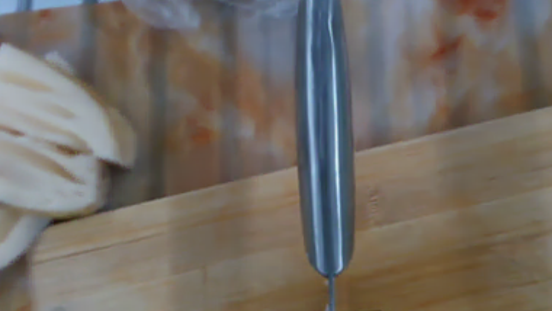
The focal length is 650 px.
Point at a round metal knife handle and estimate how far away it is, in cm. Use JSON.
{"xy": [324, 99], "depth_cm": 16.5}
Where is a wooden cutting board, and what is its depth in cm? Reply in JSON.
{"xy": [533, 208], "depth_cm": 30.5}
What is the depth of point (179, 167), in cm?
34.8
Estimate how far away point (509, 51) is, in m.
0.346
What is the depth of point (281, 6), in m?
0.364
